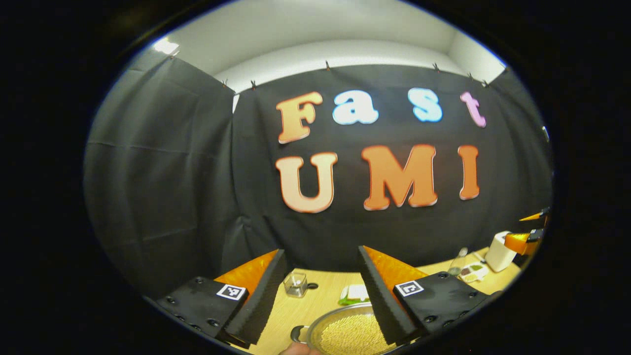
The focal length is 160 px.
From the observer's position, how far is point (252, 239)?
787 millimetres

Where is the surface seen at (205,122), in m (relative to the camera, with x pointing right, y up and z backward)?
(-0.552, 0.316, -0.606)

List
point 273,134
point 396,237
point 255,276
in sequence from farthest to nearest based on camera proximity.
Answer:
point 273,134 → point 396,237 → point 255,276

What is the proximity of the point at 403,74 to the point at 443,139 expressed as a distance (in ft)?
1.413

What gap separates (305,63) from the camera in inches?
31.74

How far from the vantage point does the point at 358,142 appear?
24.14 inches

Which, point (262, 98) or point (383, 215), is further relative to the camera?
point (262, 98)

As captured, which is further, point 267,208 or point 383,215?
point 267,208

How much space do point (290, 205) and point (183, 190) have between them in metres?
0.491

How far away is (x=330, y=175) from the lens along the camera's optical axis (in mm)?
644

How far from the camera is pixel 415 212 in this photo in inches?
21.18

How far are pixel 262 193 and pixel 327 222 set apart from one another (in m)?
0.356

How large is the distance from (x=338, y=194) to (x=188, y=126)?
771 mm

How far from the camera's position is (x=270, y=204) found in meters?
0.750

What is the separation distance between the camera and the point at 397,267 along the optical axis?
7.5cm

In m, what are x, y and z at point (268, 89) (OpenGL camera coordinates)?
(-0.265, 0.571, -0.739)

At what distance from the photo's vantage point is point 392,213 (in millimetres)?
569
